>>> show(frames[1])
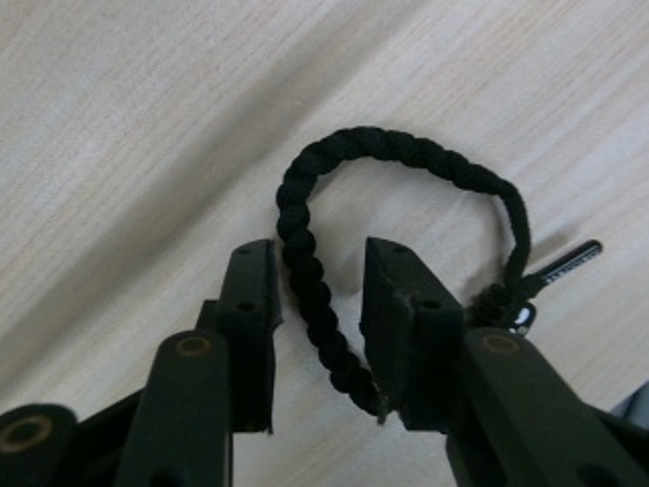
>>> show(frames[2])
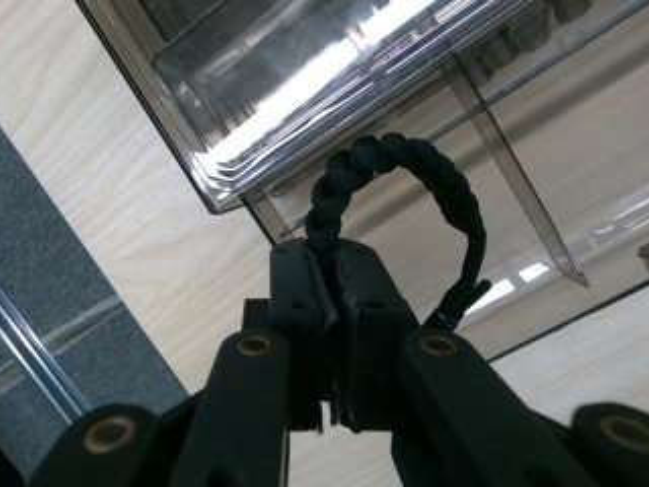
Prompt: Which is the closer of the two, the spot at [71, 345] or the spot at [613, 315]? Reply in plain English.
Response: From the camera's viewpoint, the closer of the spot at [71, 345] and the spot at [613, 315] is the spot at [613, 315].

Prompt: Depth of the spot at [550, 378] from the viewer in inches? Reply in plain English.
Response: Judging by eye, the spot at [550, 378] is 9.3 in from the camera.

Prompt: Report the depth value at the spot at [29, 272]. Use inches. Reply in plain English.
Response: Seen from the camera, the spot at [29, 272] lies at a depth of 32.3 in.

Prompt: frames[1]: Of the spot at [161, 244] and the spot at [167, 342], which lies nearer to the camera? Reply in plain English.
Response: Of the spot at [161, 244] and the spot at [167, 342], nearest the camera position is the spot at [167, 342].

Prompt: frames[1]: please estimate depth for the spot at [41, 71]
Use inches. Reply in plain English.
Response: The distance between the lens and the spot at [41, 71] is 4.0 in.

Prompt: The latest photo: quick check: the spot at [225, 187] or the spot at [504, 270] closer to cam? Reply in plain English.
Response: Of the spot at [225, 187] and the spot at [504, 270], the one in front from the camera's view is the spot at [225, 187].

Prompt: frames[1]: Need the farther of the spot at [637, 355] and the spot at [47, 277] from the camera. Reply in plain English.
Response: When the spot at [637, 355] and the spot at [47, 277] are compared by camera distance, the farther is the spot at [637, 355].

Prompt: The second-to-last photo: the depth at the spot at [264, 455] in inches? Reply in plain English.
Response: Judging by eye, the spot at [264, 455] is 5.1 in from the camera.

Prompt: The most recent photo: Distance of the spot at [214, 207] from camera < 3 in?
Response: nope

